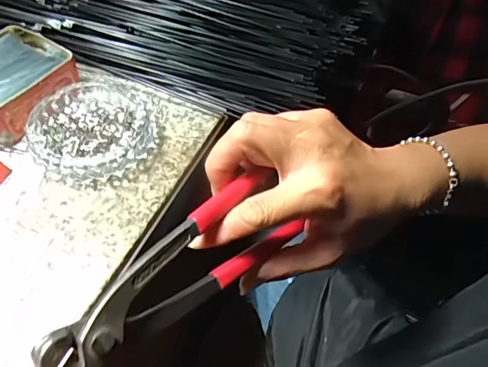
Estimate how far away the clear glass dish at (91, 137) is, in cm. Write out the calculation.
Edges: (26, 130), (158, 130)
Actual span: about 13.6 cm
Span in the image = 158 - 26 = 132 px
Focal length: about 430 px
Depth = focal length * actual span / span in the image = 430 * 13.6 / 132 = 44.3 cm
